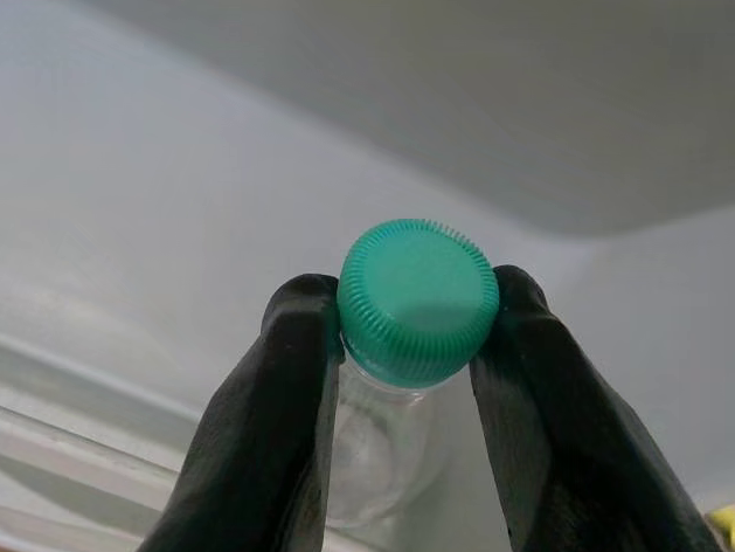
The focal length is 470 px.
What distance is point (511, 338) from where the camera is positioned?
2.96 inches

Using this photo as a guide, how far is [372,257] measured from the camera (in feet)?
0.286

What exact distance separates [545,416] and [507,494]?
0.022m

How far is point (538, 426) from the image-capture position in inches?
2.53

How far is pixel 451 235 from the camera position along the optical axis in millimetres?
92

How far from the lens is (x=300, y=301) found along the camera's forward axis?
0.082m

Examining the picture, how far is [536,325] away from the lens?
75 millimetres

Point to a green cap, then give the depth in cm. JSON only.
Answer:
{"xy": [417, 301], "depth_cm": 8.3}

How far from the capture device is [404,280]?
85 millimetres

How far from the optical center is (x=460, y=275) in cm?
8.7

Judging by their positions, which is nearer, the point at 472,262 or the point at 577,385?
the point at 577,385

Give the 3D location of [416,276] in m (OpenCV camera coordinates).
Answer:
(0.009, 0.000, 0.086)

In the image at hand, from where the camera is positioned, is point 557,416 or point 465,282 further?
point 465,282

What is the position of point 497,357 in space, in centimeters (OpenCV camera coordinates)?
(2.2, 1.4, 8.2)

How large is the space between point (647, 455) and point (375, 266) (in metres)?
0.050
